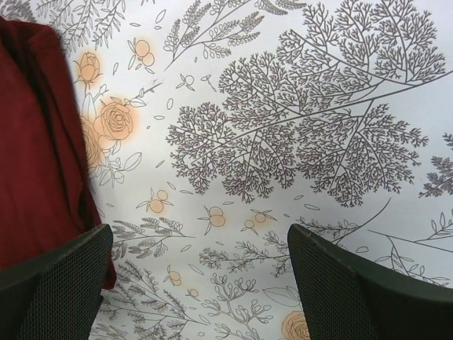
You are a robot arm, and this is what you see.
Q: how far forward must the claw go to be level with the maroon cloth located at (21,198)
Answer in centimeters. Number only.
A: 6.8
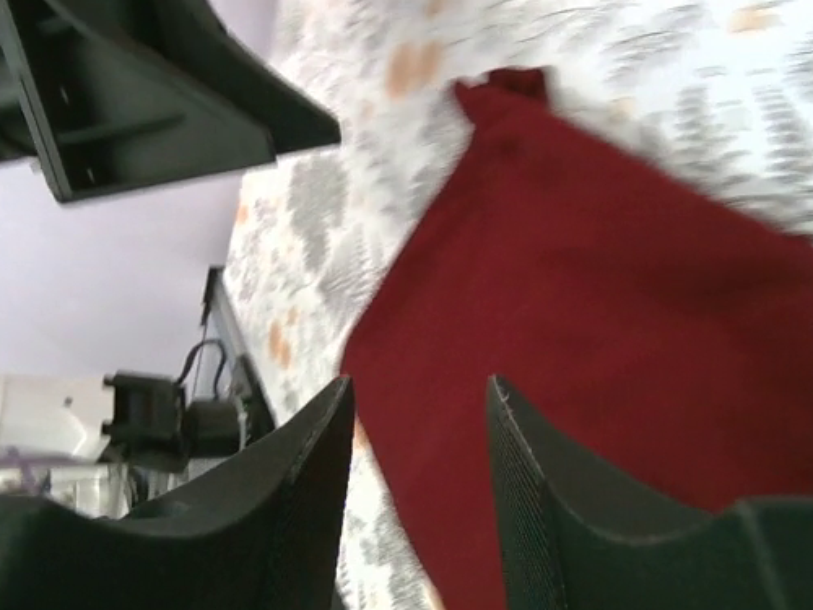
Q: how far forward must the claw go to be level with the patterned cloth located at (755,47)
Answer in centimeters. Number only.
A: 11.9
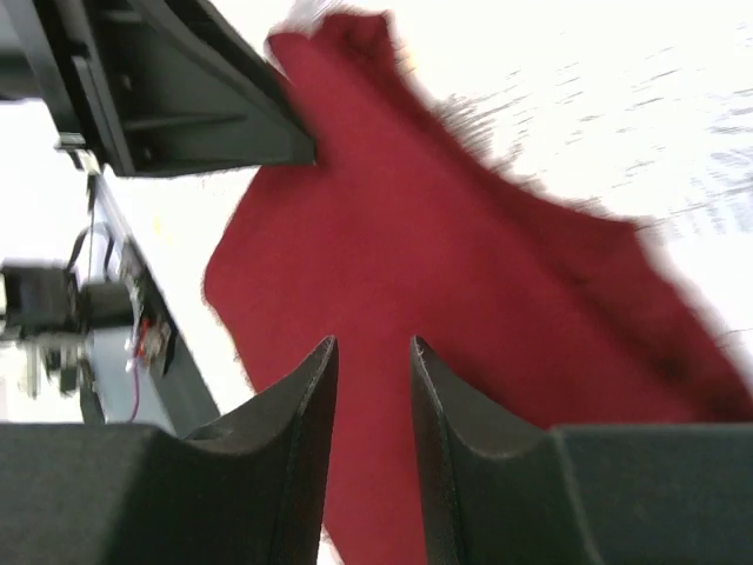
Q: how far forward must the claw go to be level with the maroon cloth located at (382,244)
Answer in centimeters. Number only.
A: 6.3
